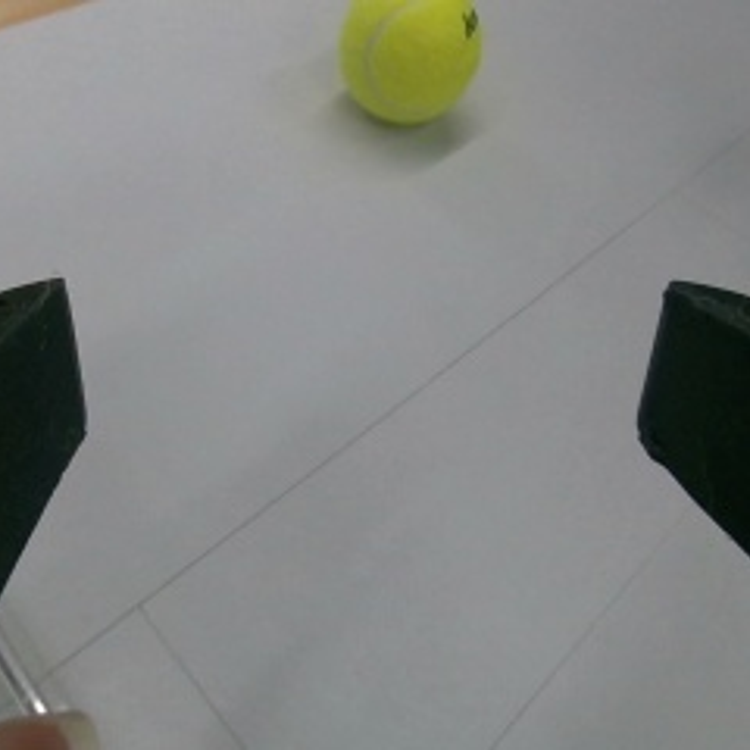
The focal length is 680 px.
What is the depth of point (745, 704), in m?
0.193
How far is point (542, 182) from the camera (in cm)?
32.5
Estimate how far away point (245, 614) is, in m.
0.194
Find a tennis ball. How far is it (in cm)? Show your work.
Position in the image: (407, 39)
Endpoints: (342, 62), (476, 62)
Apparent size = 476 - 342 = 134 px
Physical size ≈ 6.0 cm
Depth = focal length × physical size / apparent size = 680 × 6.0 / 134 = 30.4 cm
